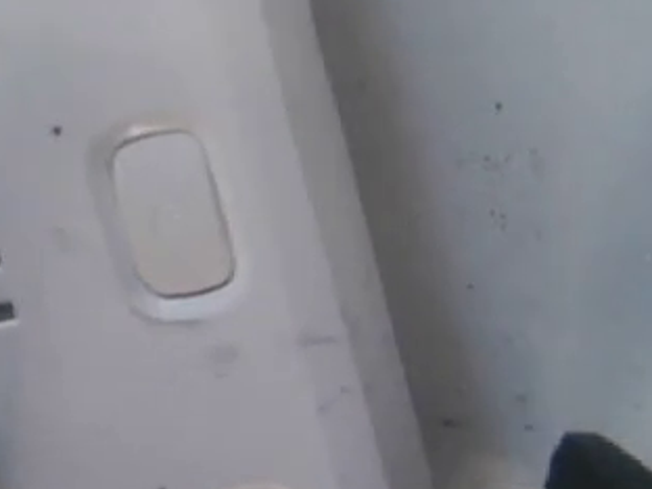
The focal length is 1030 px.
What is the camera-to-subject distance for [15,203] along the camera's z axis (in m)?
0.112

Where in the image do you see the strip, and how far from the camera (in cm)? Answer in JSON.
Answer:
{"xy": [55, 387], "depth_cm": 11.5}

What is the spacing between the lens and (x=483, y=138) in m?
0.128

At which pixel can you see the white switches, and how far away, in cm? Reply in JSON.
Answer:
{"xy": [172, 214], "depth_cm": 11.0}

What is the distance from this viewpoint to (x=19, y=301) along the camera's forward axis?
0.373 ft

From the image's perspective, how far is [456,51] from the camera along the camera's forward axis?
127 millimetres

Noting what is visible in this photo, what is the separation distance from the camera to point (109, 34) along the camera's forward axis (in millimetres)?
107

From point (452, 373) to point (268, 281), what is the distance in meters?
0.035

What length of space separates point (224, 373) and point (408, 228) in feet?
0.110

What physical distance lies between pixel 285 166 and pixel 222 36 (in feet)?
0.049

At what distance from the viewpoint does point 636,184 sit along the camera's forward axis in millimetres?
125

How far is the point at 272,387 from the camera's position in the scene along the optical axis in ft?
0.365

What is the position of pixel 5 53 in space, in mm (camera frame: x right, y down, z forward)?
(-35, -21, 109)

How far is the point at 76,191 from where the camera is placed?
110mm

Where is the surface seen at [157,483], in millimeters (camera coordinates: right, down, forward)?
(-19, 27, 115)
